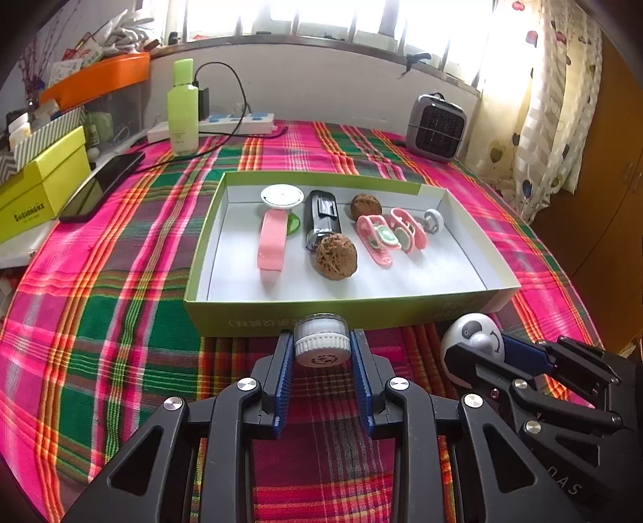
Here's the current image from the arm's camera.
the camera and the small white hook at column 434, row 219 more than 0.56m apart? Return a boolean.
False
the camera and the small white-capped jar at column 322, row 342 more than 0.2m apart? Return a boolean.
False
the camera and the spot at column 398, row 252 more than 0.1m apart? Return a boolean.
True
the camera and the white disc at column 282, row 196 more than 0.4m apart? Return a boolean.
False
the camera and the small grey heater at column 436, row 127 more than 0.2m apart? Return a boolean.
True
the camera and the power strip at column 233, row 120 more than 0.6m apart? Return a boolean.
False
